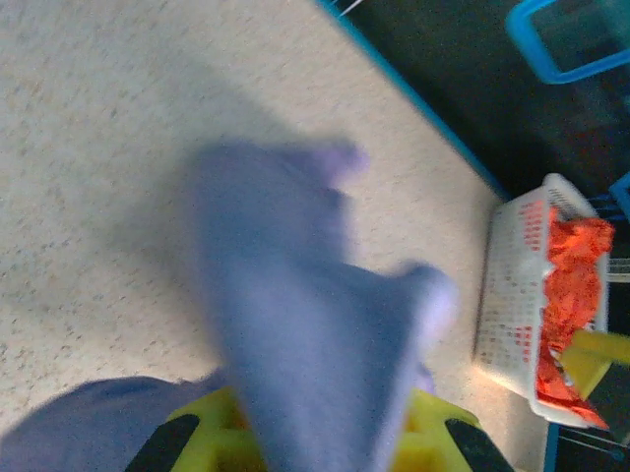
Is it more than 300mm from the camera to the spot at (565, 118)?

yes

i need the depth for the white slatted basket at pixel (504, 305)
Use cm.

56.3cm

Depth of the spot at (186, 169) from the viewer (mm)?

337mm

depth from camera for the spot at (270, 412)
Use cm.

7.1cm

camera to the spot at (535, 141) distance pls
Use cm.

58.1cm

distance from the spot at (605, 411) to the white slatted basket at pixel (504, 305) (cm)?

29.5cm

